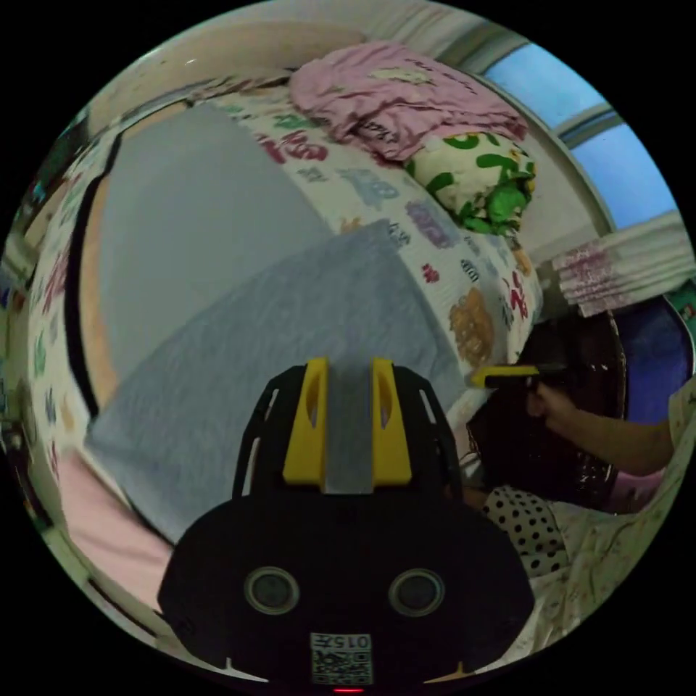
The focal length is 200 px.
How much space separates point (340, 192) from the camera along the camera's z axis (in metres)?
0.44

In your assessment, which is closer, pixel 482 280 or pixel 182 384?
pixel 182 384

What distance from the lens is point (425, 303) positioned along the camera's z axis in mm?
454

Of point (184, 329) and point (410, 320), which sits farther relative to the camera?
point (410, 320)

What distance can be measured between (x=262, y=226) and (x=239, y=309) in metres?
0.19

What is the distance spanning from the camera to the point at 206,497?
0.774 feet

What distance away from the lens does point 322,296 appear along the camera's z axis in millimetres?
359

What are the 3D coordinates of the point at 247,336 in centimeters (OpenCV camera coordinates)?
(-16.7, -3.1, 30.6)

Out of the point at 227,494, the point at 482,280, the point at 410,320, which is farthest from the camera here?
the point at 482,280

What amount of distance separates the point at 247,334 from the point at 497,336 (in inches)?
28.16

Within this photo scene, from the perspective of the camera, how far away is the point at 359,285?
15.33 inches

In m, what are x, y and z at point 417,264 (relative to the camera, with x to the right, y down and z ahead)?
(0.176, -0.237, 0.484)

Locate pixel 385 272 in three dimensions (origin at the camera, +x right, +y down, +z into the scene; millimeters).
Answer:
(76, -180, 418)

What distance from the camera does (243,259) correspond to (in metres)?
0.32

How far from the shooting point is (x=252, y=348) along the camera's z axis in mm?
306

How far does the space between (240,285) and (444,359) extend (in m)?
0.45

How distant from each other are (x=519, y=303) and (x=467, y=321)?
455 millimetres

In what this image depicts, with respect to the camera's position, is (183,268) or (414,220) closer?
(183,268)

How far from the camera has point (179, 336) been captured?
26.6 cm

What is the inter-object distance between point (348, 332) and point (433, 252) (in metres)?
0.39

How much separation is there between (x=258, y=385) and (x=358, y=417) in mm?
178

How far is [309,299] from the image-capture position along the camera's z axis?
350 mm

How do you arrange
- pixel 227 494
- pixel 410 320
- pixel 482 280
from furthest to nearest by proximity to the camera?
pixel 482 280 → pixel 410 320 → pixel 227 494
